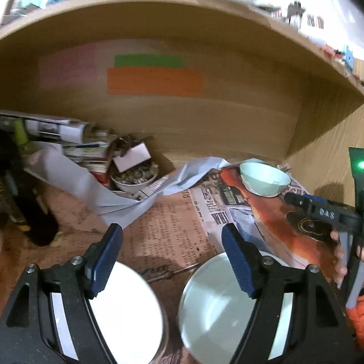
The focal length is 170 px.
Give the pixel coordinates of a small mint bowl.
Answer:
[262, 179]

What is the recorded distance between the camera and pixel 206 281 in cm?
20.9

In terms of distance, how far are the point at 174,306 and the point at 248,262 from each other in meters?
0.184

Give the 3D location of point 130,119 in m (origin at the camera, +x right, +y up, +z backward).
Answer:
(-0.115, 0.142, -0.361)

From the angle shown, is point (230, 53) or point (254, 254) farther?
point (230, 53)

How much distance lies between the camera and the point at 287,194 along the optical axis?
237 millimetres

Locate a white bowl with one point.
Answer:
(122, 317)

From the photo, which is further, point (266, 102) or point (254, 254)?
point (266, 102)

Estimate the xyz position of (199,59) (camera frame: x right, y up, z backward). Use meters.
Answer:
(0.040, 0.262, -0.301)

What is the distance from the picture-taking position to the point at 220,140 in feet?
1.424

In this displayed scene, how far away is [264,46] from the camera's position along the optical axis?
0.847ft

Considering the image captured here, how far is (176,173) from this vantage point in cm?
38.6

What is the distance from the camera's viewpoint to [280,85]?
0.352 metres

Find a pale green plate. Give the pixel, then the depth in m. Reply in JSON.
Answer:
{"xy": [217, 305], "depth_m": 0.194}

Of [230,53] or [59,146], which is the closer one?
[59,146]

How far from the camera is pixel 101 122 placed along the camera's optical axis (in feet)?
1.142

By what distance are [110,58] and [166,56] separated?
118 millimetres

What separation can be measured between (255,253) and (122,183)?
305mm

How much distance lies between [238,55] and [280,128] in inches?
9.69

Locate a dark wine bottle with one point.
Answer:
[4,179]

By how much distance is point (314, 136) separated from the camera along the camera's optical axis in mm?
363
